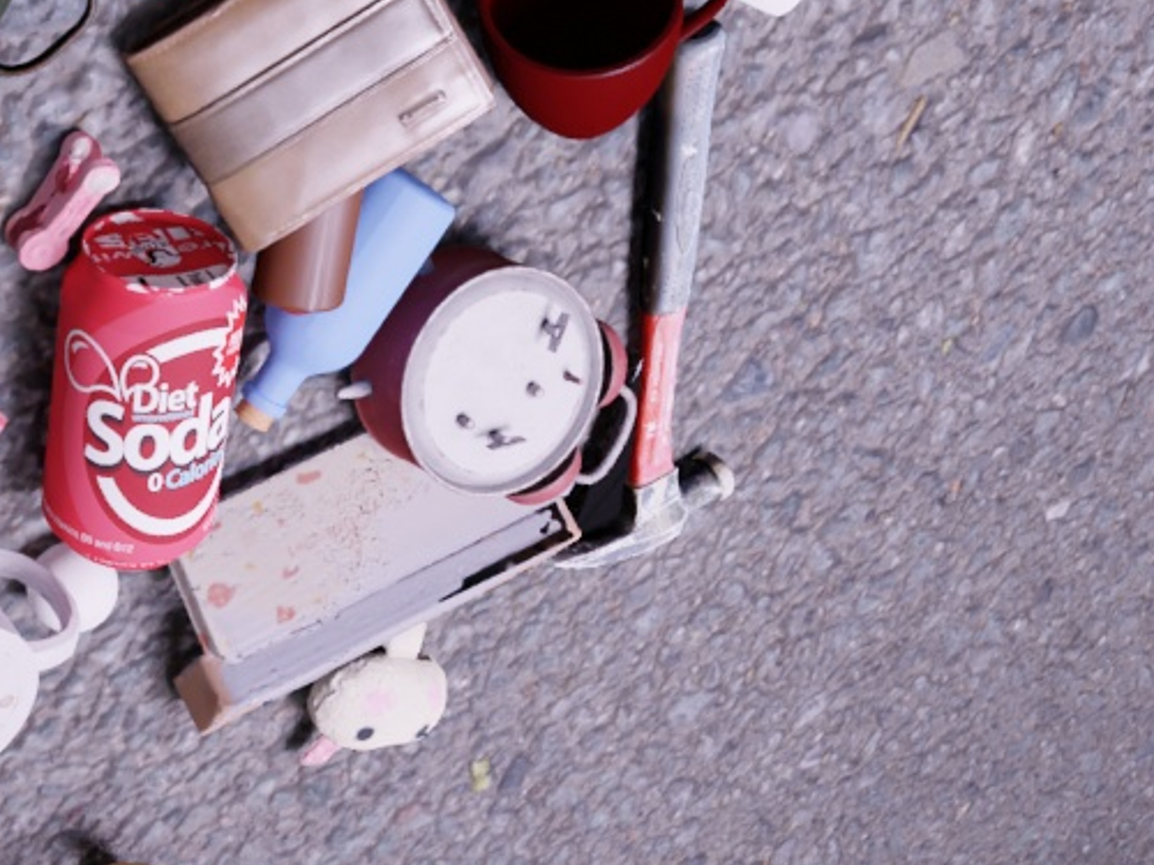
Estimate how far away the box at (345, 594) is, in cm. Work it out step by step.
Edges: (186, 703), (565, 509)
Real size ≈ 21.1 cm
Apparent size = √((565 − 186)² + (703 − 509)²) = 426 px
Focal length ≈ 2120 px
Depth = focal length × real size / apparent size = 2120 × 21.1 / 426 = 105.0 cm
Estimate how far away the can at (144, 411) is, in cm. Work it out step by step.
Edges: (162, 209), (125, 571)
Real size ≈ 15.1 cm
Apparent size = √((162 − 125)² + (571 − 209)²) = 364 px
Depth = focal length × real size / apparent size = 2120 × 15.1 / 364 = 87.9 cm
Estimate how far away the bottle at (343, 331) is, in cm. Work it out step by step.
Edges: (433, 188), (241, 415)
Real size ≈ 13.1 cm
Apparent size = √((433 − 241)² + (415 − 188)²) = 297 px
Depth = focal length × real size / apparent size = 2120 × 13.1 / 297 = 93.5 cm
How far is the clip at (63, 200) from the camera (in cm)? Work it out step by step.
Edges: (102, 148), (20, 265)
Real size ≈ 5.6 cm
Apparent size = √((102 − 20)² + (265 − 148)²) = 143 px
Depth = focal length × real size / apparent size = 2120 × 5.6 / 143 = 83.0 cm
